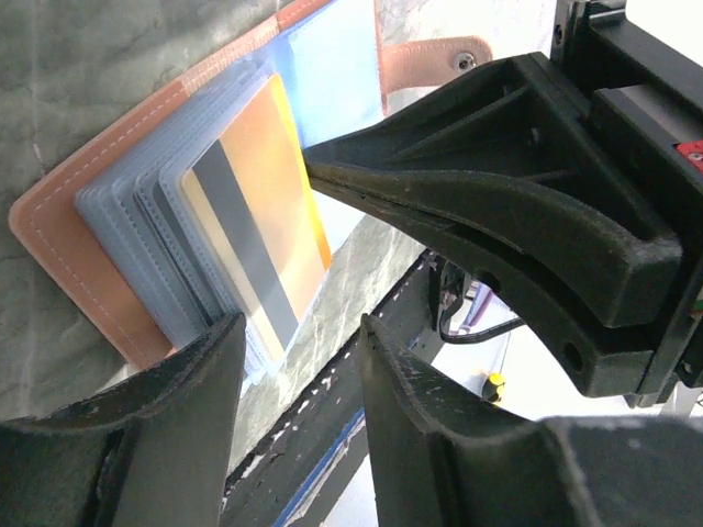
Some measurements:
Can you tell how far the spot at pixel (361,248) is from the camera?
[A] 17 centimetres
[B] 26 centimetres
[B]
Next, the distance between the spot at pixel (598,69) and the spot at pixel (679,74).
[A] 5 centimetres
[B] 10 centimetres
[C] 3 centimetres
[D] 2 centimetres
[C]
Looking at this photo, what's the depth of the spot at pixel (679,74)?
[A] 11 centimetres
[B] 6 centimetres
[A]
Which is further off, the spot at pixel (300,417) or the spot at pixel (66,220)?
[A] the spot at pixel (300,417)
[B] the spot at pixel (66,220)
[A]
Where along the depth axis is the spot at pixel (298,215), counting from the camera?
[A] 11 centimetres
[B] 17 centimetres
[B]
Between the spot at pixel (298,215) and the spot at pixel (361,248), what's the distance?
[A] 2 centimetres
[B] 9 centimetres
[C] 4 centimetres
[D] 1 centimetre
[B]
